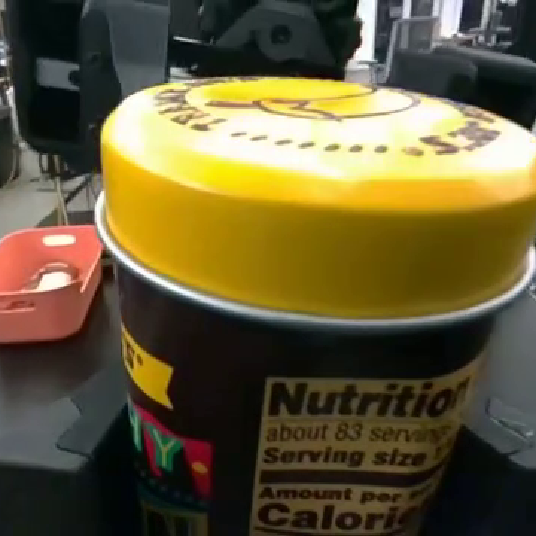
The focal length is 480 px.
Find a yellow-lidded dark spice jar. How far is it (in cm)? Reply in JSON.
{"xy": [320, 207], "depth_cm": 4.4}
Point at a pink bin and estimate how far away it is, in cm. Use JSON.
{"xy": [23, 314], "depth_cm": 56.5}
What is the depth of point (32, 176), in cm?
409.7
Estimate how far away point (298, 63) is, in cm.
18.0
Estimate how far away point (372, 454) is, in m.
0.058
